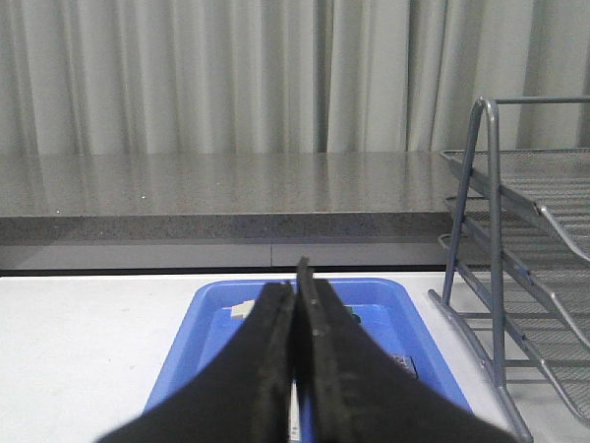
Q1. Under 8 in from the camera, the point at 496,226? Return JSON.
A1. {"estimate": false}

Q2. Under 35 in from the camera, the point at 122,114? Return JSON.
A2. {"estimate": false}

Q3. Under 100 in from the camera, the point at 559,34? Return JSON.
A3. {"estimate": true}

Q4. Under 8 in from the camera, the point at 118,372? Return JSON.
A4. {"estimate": false}

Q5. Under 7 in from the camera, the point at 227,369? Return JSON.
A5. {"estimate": true}

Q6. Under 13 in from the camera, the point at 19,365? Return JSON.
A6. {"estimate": false}

